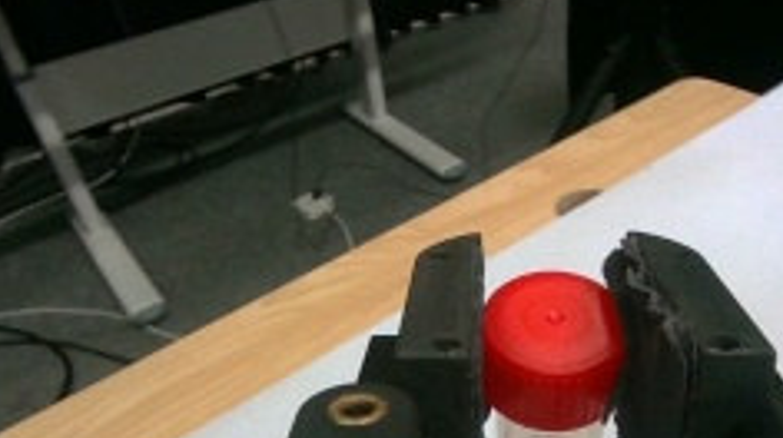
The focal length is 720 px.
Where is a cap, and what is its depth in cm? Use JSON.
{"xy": [555, 346], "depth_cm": 9.2}
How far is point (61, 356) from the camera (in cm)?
133.4
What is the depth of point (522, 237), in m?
0.520
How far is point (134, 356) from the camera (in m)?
1.320
